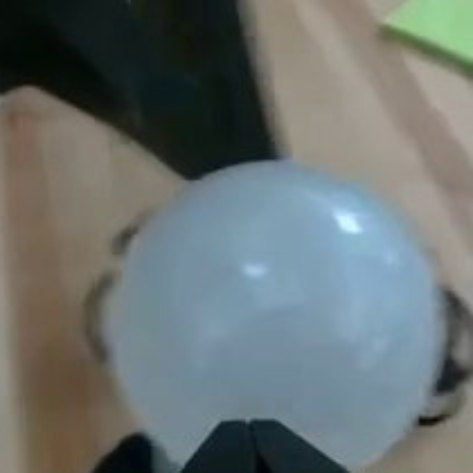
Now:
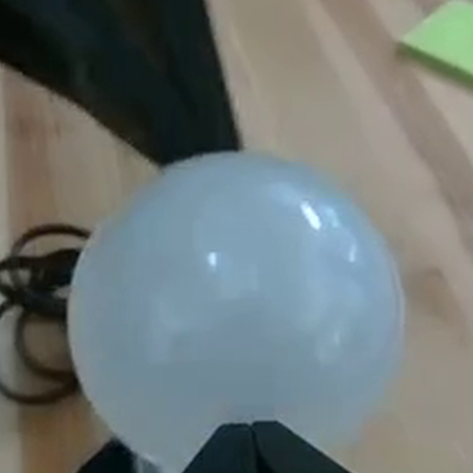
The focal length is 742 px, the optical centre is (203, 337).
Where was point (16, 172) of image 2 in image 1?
[7, 161]
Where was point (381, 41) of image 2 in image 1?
[365, 23]
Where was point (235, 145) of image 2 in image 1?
moved
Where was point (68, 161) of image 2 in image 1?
[59, 148]
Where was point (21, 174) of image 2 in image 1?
[12, 163]
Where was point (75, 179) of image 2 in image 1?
[66, 166]
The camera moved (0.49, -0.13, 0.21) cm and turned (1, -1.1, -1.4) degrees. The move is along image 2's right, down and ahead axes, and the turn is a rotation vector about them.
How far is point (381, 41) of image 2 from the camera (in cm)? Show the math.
In image 1: (365, 23)
Lens distortion: small
Corrected for the turn = (365, 23) rotated by (-1, 1.1, 1.4) degrees = (386, 41)
Parallax in x = 386 − 381 = 5 px, too small to triangulate
Depth by eye ≈ 43.5 cm
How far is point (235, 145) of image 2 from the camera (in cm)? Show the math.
In image 1: it moved, so can't triangulate
Depth by eye ≈ 15.7 cm
